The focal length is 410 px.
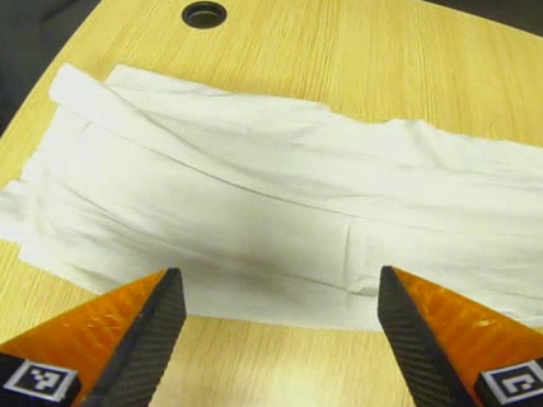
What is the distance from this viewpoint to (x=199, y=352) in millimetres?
106

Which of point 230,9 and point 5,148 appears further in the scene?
point 230,9

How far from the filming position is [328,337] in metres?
0.113

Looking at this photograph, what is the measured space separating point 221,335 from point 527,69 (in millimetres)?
206

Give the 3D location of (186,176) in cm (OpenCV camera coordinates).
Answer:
(-2.7, -0.9, 12.5)

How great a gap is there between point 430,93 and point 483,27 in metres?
0.088

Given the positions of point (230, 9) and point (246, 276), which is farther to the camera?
point (230, 9)

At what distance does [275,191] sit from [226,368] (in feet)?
0.204

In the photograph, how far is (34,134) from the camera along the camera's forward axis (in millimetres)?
128

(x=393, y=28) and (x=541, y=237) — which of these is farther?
(x=393, y=28)

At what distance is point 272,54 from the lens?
0.156m

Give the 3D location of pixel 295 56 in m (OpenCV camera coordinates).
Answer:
(0.010, -0.068, 0.157)

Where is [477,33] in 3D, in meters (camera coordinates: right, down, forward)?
(0.116, -0.100, 0.185)

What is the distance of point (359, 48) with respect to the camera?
16.4 centimetres

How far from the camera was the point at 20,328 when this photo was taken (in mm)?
100

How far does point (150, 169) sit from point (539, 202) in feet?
0.464

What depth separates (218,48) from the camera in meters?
0.154

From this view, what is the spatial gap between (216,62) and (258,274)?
3.71 inches

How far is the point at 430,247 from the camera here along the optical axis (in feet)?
0.403

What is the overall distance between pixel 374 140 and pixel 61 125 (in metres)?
0.111

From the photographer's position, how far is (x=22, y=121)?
12.9 centimetres
